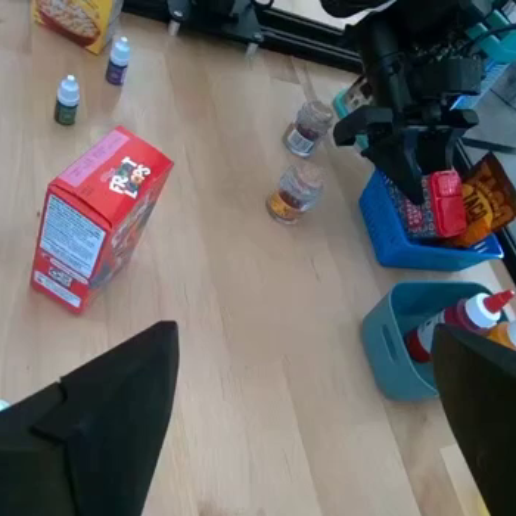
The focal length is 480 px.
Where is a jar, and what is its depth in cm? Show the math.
Pixel: (313, 123)
Edges: (292, 151), (323, 104)
Apparent span = √((323 − 292)² + (151 − 104)²) = 56 px
True span ≈ 6.2 cm
Depth = focal length × true span ÷ apparent span = 480 × 6.2 ÷ 56 = 53.1 cm
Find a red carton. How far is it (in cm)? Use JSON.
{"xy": [102, 193], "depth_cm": 26.9}
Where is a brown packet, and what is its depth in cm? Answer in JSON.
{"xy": [496, 207], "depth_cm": 50.8}
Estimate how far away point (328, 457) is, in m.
0.384
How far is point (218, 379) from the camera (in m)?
0.376
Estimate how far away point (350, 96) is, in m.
0.641
